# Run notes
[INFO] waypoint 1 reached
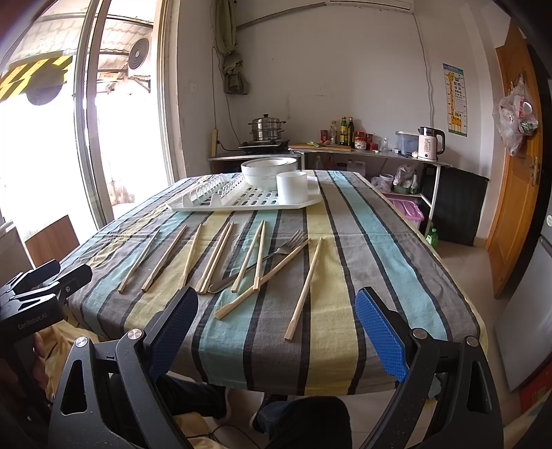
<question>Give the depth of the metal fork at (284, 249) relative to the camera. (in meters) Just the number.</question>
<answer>0.317</answer>
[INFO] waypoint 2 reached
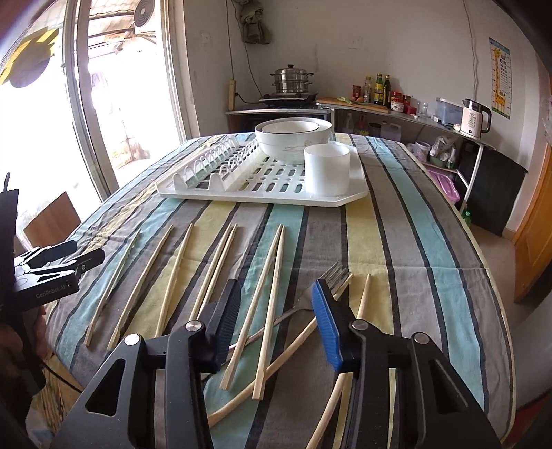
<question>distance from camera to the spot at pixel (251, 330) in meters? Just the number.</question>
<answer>0.166</answer>
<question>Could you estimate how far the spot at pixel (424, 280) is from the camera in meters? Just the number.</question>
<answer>0.184</answer>
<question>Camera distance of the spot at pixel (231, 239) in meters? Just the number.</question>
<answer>0.255</answer>
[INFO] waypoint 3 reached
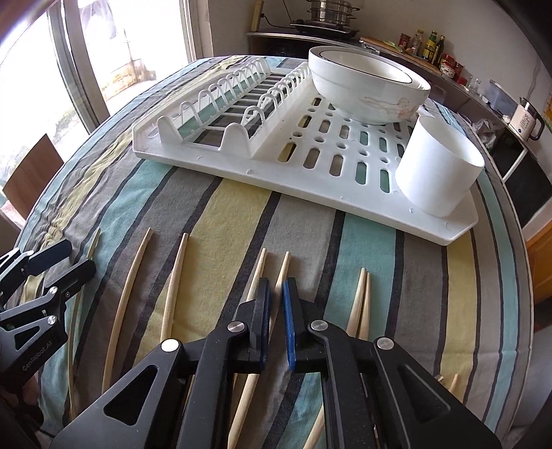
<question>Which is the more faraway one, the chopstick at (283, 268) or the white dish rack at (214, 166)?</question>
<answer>white dish rack</answer>
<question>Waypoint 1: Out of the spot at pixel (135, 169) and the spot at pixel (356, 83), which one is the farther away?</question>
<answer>spot at pixel (135, 169)</answer>
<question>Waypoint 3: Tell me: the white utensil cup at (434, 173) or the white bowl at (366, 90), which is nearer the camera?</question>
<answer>white utensil cup</answer>
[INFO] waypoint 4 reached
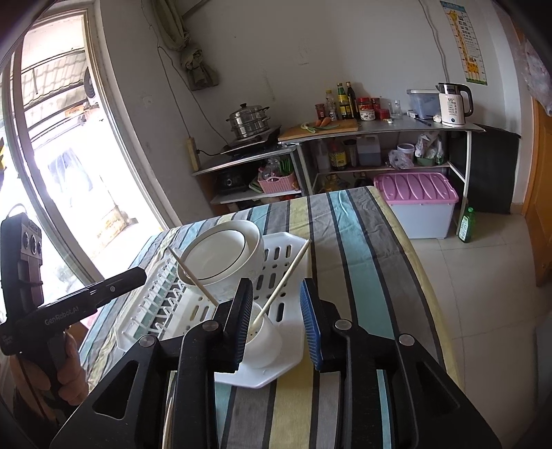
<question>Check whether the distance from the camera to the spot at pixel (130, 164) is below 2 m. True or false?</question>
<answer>true</answer>
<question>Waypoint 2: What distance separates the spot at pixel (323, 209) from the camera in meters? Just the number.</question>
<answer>0.290</answer>
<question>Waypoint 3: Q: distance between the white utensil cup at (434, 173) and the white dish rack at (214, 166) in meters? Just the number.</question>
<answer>0.171</answer>
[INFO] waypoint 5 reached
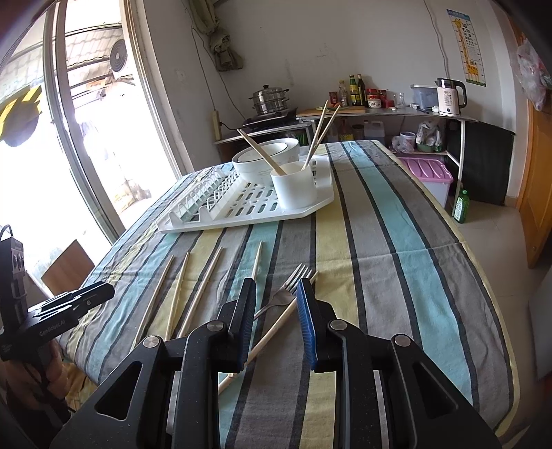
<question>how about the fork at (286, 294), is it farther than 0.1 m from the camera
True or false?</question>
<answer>true</answer>
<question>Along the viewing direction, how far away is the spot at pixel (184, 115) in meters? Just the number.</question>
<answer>1.166</answer>
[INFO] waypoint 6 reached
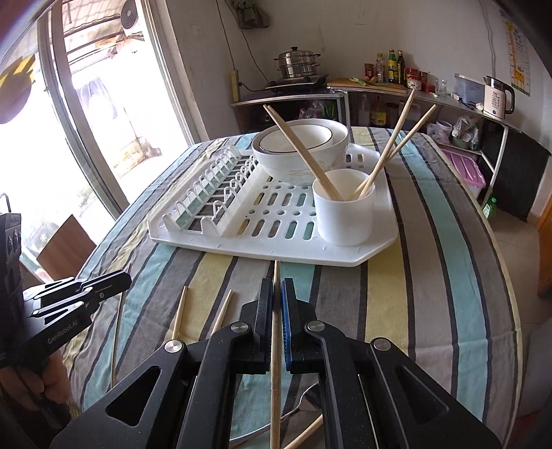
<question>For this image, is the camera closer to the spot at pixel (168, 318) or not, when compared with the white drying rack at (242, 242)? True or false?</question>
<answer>true</answer>
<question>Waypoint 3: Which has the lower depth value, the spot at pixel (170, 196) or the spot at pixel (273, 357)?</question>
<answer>spot at pixel (273, 357)</answer>
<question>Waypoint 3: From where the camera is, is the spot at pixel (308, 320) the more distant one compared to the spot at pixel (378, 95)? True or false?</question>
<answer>false</answer>
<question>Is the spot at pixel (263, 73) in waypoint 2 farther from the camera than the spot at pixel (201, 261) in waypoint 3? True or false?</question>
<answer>true</answer>
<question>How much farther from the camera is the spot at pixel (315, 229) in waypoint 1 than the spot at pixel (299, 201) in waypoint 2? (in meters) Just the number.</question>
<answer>0.091</answer>
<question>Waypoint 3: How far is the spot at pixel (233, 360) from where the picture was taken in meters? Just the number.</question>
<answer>0.064</answer>
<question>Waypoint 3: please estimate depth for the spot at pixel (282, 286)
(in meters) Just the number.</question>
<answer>0.126</answer>
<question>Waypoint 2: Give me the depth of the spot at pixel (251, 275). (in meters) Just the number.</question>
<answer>0.212</answer>
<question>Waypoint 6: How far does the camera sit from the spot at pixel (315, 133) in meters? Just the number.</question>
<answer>0.332</answer>
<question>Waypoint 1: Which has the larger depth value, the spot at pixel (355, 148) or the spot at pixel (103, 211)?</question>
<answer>spot at pixel (355, 148)</answer>
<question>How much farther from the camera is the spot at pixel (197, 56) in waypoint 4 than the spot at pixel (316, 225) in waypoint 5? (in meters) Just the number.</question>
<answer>0.790</answer>
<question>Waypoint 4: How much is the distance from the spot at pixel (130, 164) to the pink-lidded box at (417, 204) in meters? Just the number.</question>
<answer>1.686</answer>
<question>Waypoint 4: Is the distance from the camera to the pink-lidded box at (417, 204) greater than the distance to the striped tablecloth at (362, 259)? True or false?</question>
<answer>true</answer>
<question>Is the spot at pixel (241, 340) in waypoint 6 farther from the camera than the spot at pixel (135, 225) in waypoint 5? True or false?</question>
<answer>false</answer>
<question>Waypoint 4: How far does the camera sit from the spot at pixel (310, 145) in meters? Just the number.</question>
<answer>1.307</answer>
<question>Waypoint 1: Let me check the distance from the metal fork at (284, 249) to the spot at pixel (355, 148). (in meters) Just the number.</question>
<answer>1.411</answer>
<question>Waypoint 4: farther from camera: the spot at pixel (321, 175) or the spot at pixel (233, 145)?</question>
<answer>spot at pixel (321, 175)</answer>
